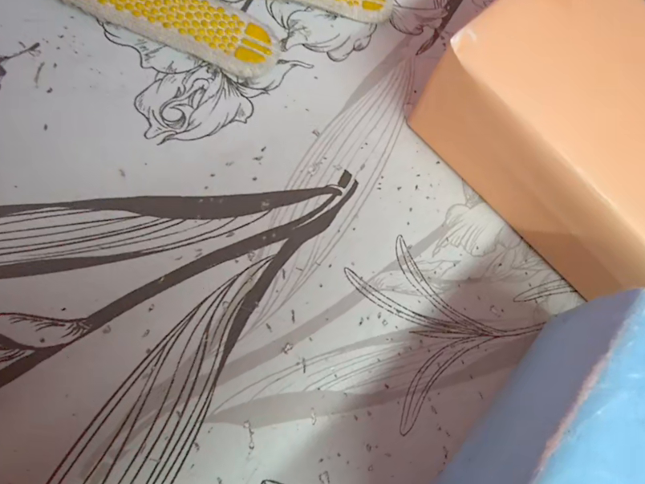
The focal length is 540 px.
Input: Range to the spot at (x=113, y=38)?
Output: ~27.6 cm
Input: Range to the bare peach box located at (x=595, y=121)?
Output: ~22.4 cm
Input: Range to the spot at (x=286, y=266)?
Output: ~24.9 cm
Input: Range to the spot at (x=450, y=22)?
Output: ~31.4 cm
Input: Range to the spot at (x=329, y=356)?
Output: ~23.7 cm
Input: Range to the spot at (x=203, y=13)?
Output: ~27.9 cm
